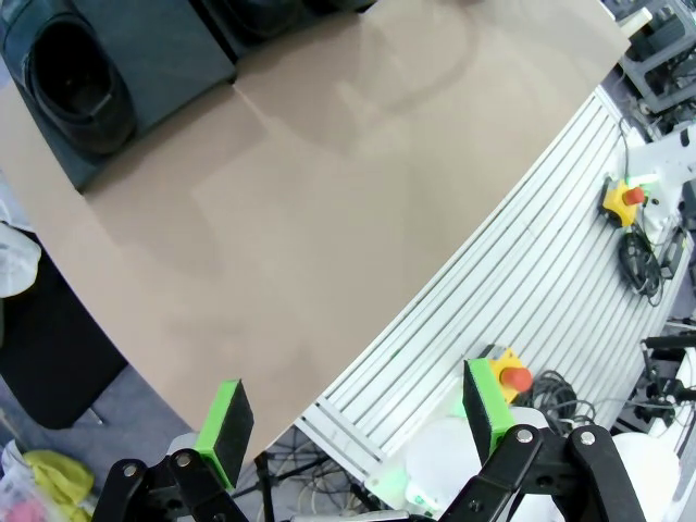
quick check: pixel (33,377) or pixel (287,221) closer to cam?
A) pixel (33,377)
B) pixel (287,221)
B
what depth is pixel (372,429) at
A) 90 inches
B) 12 inches
C) 45 inches
D) 23 inches
D
how far is pixel (410,134) from pixel (372,429) in real life
A) 56 inches
B) 17 inches
C) 100 inches
D) 31 inches
B
